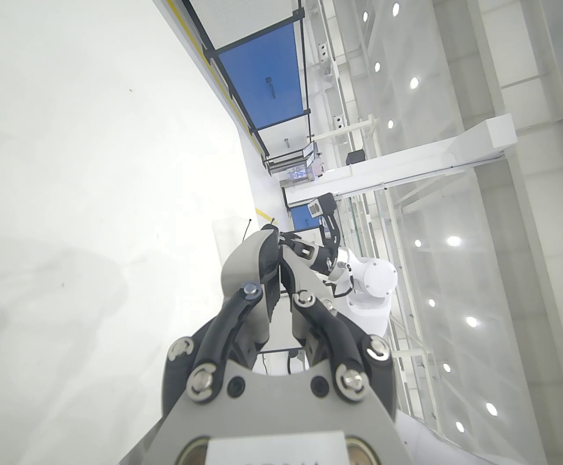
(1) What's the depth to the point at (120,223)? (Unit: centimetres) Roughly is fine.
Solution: Around 19 centimetres
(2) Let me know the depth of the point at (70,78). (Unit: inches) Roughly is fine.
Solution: Around 6 inches
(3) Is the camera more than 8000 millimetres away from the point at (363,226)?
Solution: No
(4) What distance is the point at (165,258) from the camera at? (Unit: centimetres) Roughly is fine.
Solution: Around 23 centimetres
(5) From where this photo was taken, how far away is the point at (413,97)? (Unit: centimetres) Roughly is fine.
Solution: Around 355 centimetres
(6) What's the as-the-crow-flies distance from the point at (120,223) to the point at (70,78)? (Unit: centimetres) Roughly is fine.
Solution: Around 13 centimetres
